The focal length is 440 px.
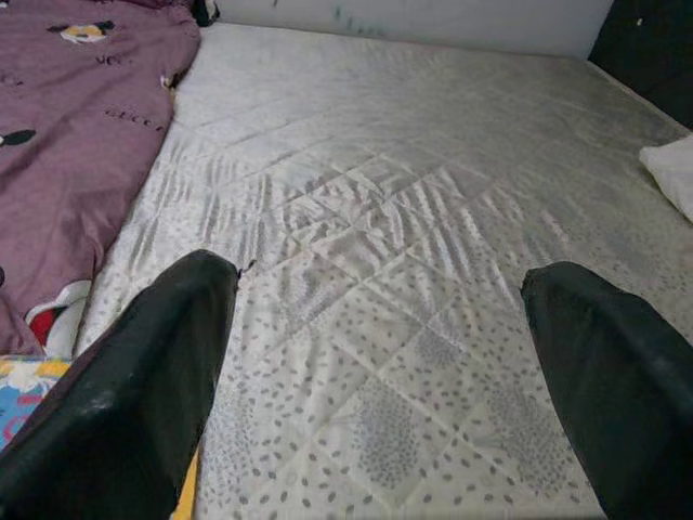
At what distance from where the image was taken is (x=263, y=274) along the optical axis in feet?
1.801

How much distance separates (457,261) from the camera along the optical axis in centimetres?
61.2

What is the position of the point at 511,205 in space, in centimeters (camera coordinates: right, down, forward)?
(27.6, -8.4, 73.9)

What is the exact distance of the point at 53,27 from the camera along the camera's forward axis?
0.975 m

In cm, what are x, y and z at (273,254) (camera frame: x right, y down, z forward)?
(-9.7, -0.2, 57.9)

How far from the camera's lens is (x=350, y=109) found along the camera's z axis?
93.3 centimetres

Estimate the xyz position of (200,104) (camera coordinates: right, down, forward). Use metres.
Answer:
(-0.290, -0.299, 0.871)

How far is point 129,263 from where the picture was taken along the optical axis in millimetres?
538

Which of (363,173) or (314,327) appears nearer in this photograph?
(314,327)

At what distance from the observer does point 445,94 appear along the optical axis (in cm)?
107.3

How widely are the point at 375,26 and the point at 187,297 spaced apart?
1441mm

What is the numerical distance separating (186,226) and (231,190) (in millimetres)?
104

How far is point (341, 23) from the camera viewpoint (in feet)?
4.316

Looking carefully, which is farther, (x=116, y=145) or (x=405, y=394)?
(x=116, y=145)

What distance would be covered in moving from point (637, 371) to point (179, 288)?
74mm

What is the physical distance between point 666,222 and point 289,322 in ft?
2.268

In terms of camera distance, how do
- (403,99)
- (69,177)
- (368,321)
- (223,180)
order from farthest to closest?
(403,99) > (223,180) > (69,177) > (368,321)

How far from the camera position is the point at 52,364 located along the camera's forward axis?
41.2 centimetres

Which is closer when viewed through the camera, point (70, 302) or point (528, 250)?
point (70, 302)

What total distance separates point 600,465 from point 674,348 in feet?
0.084

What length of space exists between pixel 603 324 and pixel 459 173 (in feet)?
2.472

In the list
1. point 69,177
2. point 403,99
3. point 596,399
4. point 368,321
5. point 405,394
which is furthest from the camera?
point 403,99

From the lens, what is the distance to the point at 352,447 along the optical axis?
1.318ft
